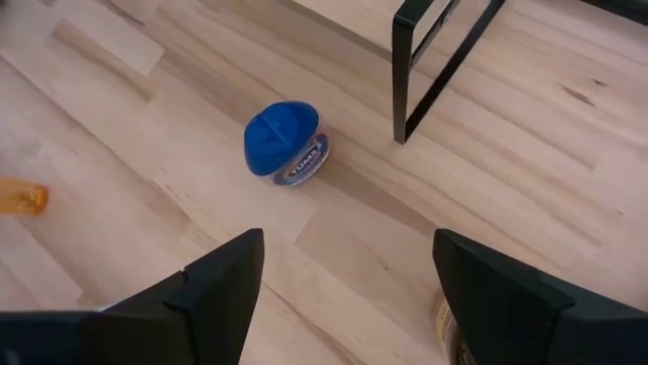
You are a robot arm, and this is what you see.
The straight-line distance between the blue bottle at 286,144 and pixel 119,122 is twenty-six centimetres.
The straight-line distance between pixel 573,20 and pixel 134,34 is forty-nine centimetres.
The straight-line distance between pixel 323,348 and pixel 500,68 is thirty-one centimetres.
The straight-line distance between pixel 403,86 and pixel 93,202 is thirty-seven centimetres.
